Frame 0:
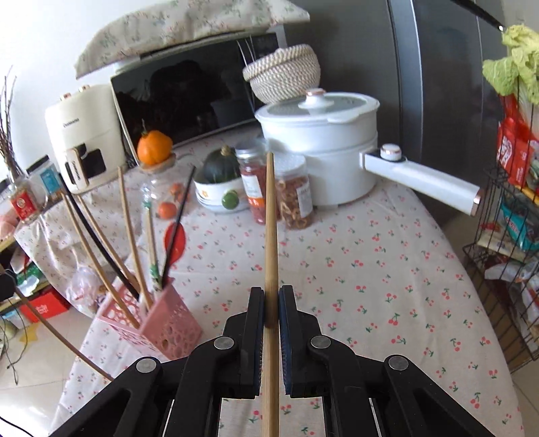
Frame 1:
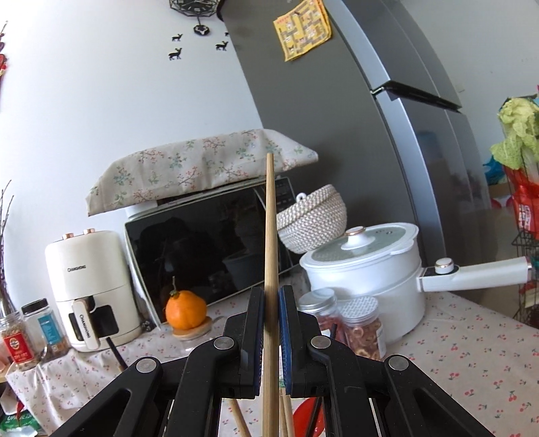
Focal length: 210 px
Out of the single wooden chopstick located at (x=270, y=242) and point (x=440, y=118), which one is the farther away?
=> point (x=440, y=118)
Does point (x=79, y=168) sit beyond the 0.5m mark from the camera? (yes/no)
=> yes
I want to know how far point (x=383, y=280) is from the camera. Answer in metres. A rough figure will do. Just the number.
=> 0.36
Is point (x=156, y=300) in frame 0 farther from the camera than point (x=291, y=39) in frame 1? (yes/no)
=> no
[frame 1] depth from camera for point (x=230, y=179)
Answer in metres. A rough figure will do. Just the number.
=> 0.60
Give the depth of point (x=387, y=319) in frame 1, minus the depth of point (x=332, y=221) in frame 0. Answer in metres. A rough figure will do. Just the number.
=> -0.08
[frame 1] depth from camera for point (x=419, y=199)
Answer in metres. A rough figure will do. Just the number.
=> 0.56
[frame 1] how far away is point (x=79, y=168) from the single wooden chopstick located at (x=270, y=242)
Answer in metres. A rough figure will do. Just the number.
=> 0.90
